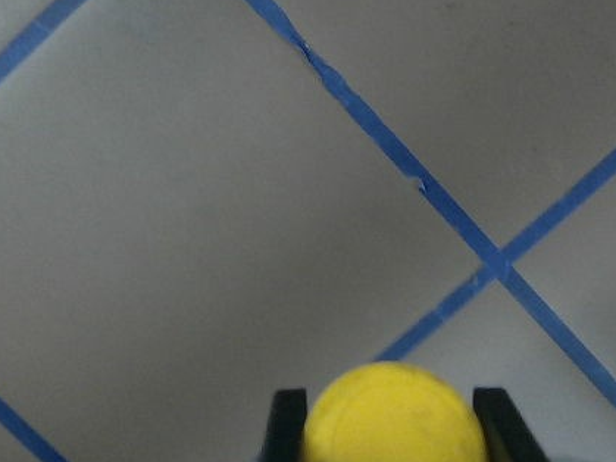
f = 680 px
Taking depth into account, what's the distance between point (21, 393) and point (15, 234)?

About 8.4 cm.

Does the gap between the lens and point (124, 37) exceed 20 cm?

Yes.

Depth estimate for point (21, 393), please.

About 36.7 cm.

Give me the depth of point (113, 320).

About 35.8 cm.

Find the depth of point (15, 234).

About 35.0 cm.

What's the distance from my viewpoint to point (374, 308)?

About 35.5 cm.

